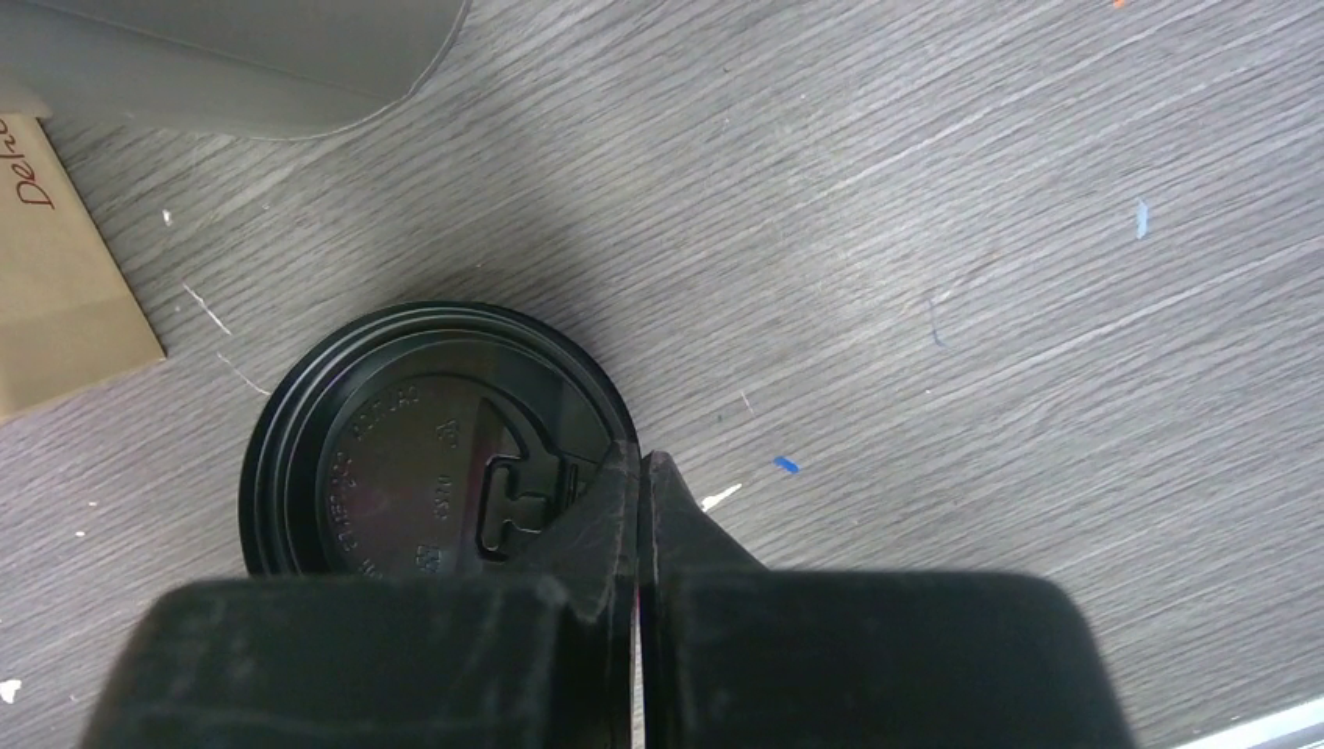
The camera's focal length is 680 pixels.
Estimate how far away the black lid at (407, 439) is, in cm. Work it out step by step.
Actual span ≈ 9.2 cm
Endpoints: (252, 439), (634, 439)
Apparent span = 634 − 252 = 382 px
Depth = focal length × actual span ÷ apparent span = 680 × 9.2 ÷ 382 = 16.4 cm
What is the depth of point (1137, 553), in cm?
20.8
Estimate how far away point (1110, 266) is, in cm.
18.1
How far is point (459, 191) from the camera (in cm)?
17.4
